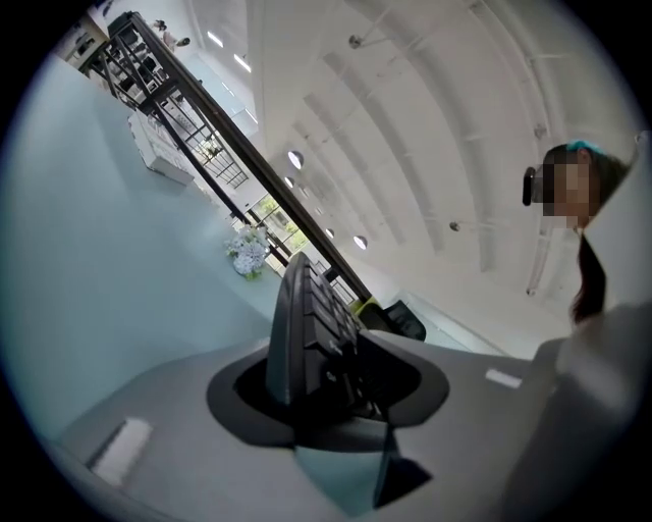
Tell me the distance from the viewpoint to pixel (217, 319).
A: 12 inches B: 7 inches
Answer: B
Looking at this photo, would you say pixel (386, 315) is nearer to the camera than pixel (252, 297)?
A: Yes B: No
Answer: B
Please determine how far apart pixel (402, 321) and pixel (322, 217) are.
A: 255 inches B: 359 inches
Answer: A
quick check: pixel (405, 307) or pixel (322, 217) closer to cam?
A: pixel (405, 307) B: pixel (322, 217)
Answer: A
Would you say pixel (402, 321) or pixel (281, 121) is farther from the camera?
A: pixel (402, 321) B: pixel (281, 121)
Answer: B
